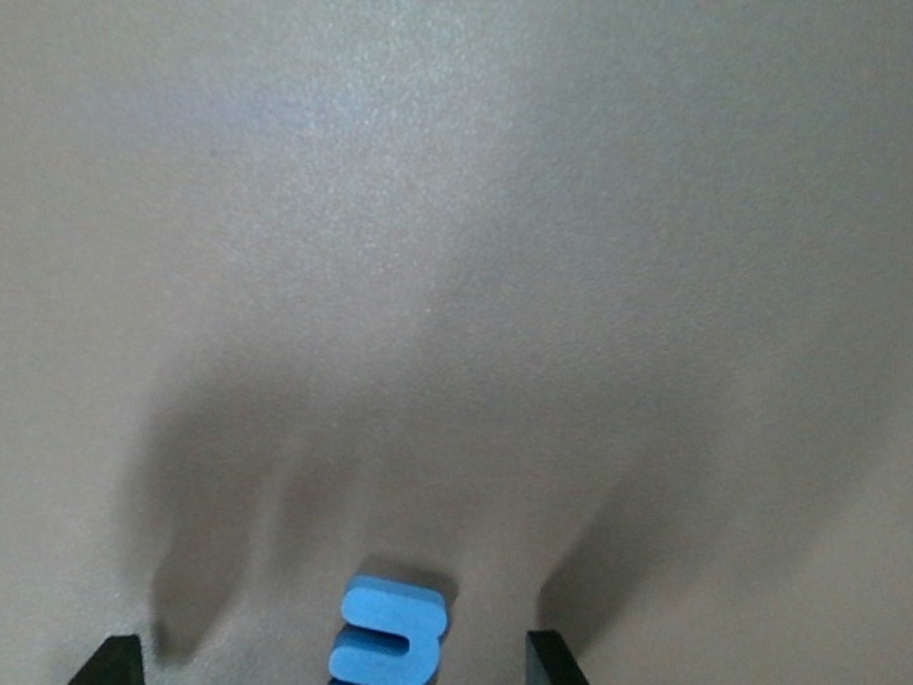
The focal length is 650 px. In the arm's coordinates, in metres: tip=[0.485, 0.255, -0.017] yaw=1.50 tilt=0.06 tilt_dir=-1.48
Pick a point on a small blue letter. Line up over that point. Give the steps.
Small blue letter: at (381, 664)
Spot straight below the gripper: (337, 642)
Offset right in the picture ~ 0.012 m
Offset up in the picture ~ 0.005 m (measured parallel to the ground, though from here the point appears below the landing spot)
Picture right, in the arm's axes = (cos(yaw), sin(yaw)) = (cos(1.50), sin(1.50)) = (0.071, 0.997)
Picture up, in the arm's axes = (-sin(yaw), cos(yaw)) = (-0.997, 0.071)
Move = offset right * picture right + offset up * picture up = 0.012 * (0.071, 0.997) + 0.005 * (-0.997, 0.071) = (-0.004, 0.012) m
Target = tip + move = (0.485, 0.255) + (-0.004, 0.012) = (0.481, 0.267) m
Length of the move = sqrt((-0.004)**2 + 0.012**2) = 0.013 m
Lined up already (within 0.02 m)? 0.013 < 0.02, so yes
